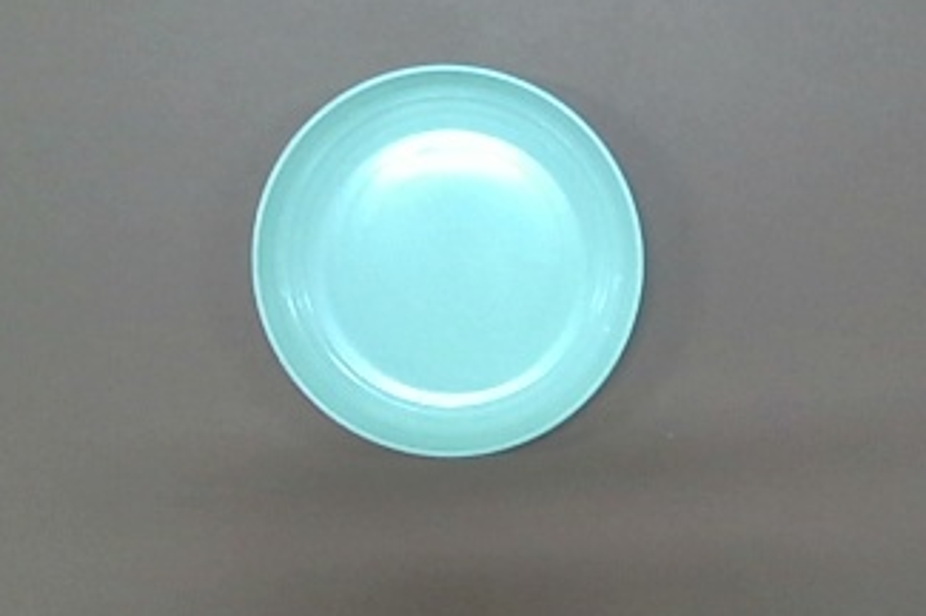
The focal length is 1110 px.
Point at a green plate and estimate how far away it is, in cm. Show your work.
Pixel: (445, 238)
Endpoints: (255, 260), (642, 260)
Size in pixels = 642 - 255 = 387 px
Physical size ~ 19.6 cm
Depth = focal length * physical size / size in pixels = 1110 * 19.6 / 387 = 56.2 cm
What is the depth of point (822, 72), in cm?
57.1
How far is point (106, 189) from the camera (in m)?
0.578
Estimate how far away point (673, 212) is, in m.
0.580
